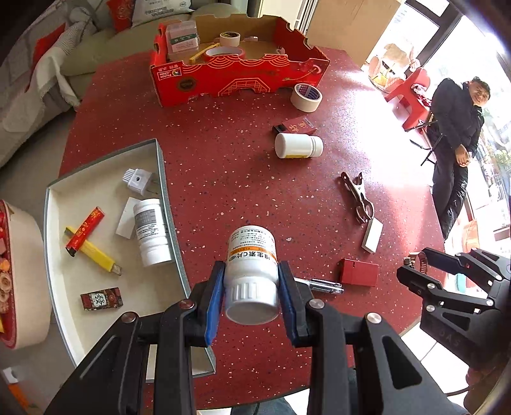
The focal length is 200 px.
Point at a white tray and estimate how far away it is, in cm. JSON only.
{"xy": [96, 192], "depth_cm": 21.9}
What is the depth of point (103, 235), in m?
0.207
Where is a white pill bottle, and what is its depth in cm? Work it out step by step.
Location: (251, 252)
Edges: (224, 276), (278, 274)
Size in pixels = sqrt((278 - 224)^2 + (276 - 274)^2) = 54 px
Physical size ≈ 2.9 cm
Distance from the camera = focal length * physical size / size in pixels = 200 * 2.9 / 54 = 10.7 cm
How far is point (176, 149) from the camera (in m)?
0.258
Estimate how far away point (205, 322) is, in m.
0.070
